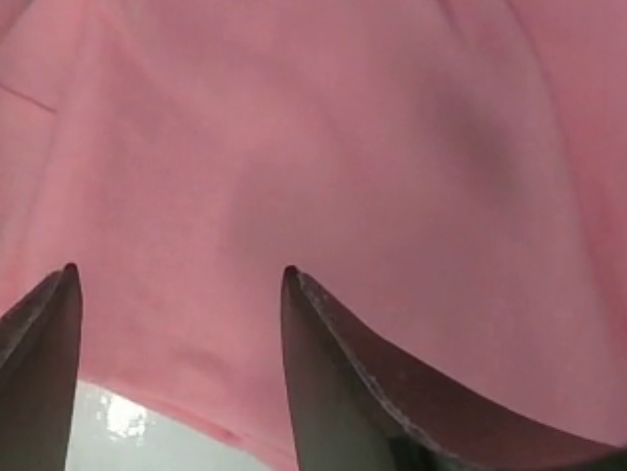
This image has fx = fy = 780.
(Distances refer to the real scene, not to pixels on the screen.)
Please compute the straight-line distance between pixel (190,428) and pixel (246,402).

A string stretched from pixel (190,428) to pixel (246,402) would measure 28mm.

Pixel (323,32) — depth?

The z-distance from the camera to pixel (323,32) is 187mm.

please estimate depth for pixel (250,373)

The camera sees pixel (250,373) at a depth of 201mm.

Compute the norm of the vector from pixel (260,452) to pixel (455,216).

Pixel (260,452) and pixel (455,216) sit about 80mm from each other.

